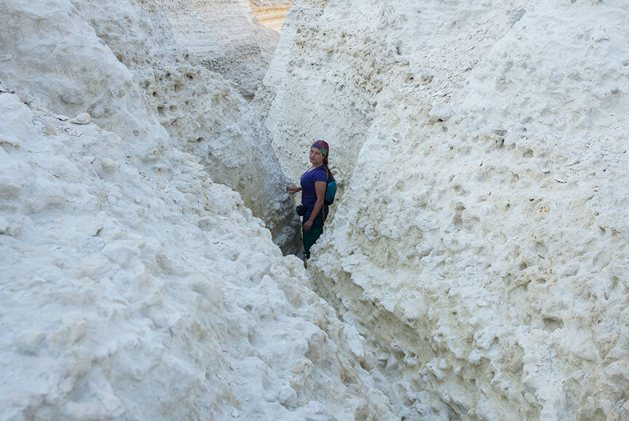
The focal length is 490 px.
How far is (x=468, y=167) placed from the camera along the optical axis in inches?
134

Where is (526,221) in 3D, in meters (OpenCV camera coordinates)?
(1.24, 0.07, 2.86)

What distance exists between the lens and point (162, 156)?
9.56 feet

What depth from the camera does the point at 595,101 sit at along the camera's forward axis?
306cm

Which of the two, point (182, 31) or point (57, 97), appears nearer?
point (57, 97)

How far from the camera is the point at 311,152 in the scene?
4.40m

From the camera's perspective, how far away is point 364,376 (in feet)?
9.39

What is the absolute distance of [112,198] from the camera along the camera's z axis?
6.78 feet

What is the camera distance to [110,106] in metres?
2.86

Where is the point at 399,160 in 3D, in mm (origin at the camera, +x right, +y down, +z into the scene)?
(699, -414, 4011)

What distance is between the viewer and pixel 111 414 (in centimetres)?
125

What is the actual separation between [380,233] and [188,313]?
7.62 feet

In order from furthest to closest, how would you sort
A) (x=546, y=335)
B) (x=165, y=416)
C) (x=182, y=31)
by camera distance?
(x=182, y=31) > (x=546, y=335) > (x=165, y=416)

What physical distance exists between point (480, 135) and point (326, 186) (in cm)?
153

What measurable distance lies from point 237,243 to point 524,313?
1.59 metres

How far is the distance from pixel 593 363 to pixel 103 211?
86.5 inches

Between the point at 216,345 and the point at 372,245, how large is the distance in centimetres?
233

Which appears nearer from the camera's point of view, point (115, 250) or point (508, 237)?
point (115, 250)

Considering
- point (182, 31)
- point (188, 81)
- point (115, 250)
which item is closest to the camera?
point (115, 250)

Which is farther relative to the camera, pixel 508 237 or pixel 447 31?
pixel 447 31

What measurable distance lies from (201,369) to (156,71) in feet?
9.85

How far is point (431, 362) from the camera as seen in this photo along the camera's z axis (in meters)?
3.08

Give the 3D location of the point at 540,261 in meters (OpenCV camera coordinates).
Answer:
(1.23, 0.28, 2.67)
